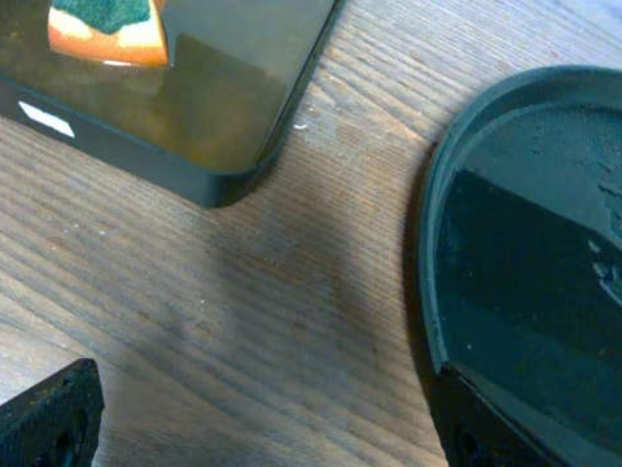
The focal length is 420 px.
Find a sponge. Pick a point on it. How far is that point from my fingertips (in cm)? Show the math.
Where the fingertips would meet: pixel (263, 383), depth ≈ 9.5 cm
Sponge: pixel (106, 31), depth ≈ 20.4 cm
Forward = object depth - fingertip depth = 20.4 - 9.5 = 10.9 cm
Right of the fingertips ≈ -7.8 cm
Down from the fingertips ≈ -13.2 cm
Distance = sqrt(forward^2 + right^2 + down^2) = sqrt(10.9^2 + (-7.8)^2 + (-13.2)^2) = 18.8 cm
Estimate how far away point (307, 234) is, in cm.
20.9
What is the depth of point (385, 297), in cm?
20.4
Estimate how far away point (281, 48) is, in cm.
25.3
